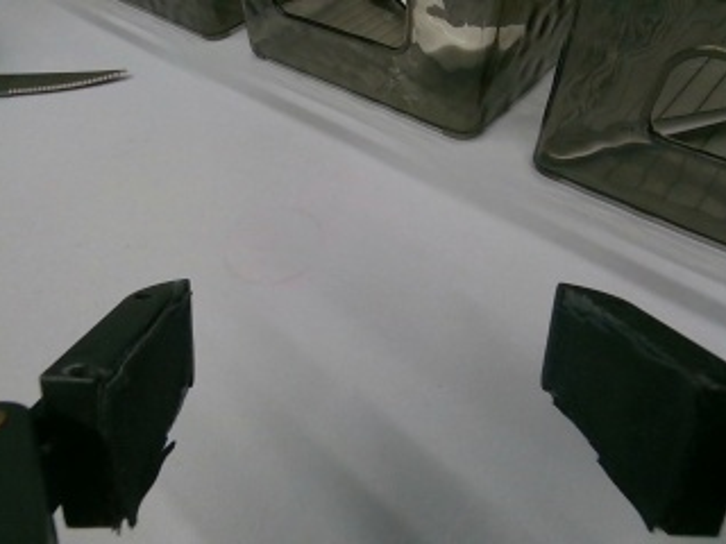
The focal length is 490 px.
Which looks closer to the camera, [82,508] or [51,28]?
[82,508]

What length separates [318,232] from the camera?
0.191 metres

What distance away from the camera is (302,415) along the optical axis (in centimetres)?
14.5

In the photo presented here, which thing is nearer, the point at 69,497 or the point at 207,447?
the point at 69,497

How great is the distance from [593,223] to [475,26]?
8.4 cm

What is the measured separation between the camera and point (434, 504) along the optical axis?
0.425 ft

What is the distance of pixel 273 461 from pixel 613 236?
0.139m

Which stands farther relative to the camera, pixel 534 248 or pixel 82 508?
pixel 534 248

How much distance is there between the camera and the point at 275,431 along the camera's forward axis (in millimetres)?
143

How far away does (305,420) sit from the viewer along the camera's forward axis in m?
0.144

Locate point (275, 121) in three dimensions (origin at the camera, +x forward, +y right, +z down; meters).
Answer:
(0.239, -0.043, -0.074)

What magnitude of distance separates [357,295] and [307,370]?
33 millimetres

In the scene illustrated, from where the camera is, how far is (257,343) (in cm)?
16.1

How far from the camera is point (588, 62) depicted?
0.168 m

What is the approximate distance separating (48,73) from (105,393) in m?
0.305

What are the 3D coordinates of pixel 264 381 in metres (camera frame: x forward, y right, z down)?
(0.153, -0.031, 0.035)

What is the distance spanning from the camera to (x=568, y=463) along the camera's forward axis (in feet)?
0.442

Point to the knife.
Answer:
(32, 80)
